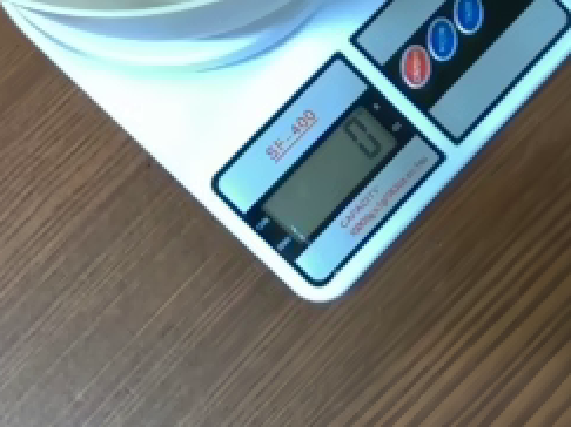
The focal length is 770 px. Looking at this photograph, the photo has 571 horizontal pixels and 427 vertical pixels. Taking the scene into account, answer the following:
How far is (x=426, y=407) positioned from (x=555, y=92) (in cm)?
13.3

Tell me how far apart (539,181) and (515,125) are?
24 mm

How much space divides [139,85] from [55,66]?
0.048 meters

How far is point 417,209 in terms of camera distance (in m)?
0.276

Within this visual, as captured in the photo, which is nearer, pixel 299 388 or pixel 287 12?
pixel 287 12

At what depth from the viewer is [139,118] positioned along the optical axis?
28.2 centimetres

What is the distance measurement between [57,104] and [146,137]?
0.050 m

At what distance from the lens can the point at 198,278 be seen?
0.296 m

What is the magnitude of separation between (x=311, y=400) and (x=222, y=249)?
0.066 m

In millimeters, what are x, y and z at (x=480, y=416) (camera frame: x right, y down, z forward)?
(74, 77, 281)

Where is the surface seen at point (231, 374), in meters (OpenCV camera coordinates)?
(-0.019, 0.061, 0.290)

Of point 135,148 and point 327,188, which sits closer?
point 327,188

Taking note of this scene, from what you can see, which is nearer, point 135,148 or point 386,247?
point 386,247

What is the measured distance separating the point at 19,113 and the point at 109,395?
114 mm

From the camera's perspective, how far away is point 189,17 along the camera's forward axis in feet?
0.682

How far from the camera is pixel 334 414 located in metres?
0.286

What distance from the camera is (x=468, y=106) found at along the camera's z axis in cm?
27.8

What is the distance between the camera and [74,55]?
0.940 ft

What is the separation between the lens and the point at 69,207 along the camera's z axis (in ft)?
0.994

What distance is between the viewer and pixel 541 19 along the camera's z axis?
278 mm

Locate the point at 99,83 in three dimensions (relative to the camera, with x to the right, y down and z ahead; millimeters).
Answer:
(-66, -47, 285)
